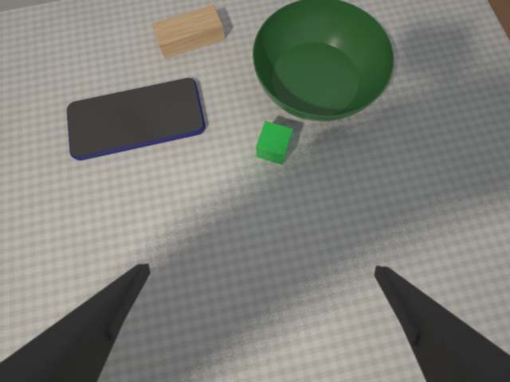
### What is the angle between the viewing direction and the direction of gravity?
Roughly 14°

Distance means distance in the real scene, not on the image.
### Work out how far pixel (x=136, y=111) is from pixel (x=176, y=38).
Roughly 93 millimeters

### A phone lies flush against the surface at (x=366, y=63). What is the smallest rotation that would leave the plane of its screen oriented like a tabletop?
Roughly 54°

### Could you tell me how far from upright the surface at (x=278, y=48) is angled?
Roughly 39°

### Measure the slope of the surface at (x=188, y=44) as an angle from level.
Roughly 90°

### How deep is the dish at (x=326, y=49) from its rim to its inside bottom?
Roughly 39 millimeters

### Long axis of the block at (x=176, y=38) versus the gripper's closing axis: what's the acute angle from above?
Roughly 21°

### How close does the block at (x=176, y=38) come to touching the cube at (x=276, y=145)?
Roughly 132 millimeters

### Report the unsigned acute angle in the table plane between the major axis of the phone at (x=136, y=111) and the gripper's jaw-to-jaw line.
Roughly 14°

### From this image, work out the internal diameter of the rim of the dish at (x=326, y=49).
Roughly 138 millimeters

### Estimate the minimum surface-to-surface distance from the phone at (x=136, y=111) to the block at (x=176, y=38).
Roughly 36 millimeters

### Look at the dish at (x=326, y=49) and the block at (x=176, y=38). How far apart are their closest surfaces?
Roughly 53 millimeters

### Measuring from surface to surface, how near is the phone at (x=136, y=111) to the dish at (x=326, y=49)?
Roughly 69 millimeters

